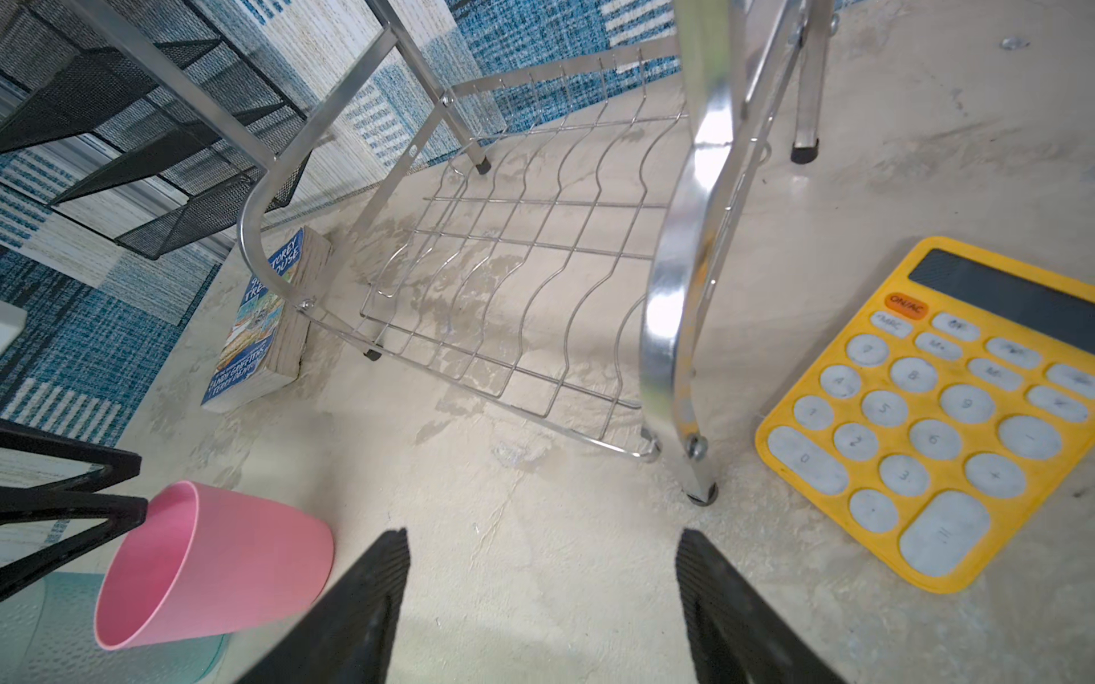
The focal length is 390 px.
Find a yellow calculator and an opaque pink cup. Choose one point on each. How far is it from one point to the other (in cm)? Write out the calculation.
Yellow calculator: at (929, 431), depth ≈ 16.7 cm
Opaque pink cup: at (226, 559), depth ≈ 22.4 cm
Offset in the image plane ≈ 36.1 cm
Depth offset = 22.4 - 16.7 = 5.7 cm
Distance = √(offset in the image plane² + depth offset²) = √(36.1² + 5.7²) = 36.5 cm
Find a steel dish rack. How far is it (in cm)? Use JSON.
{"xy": [542, 290], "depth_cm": 32.1}
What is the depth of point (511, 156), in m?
0.433
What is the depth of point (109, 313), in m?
0.613
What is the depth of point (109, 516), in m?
0.214
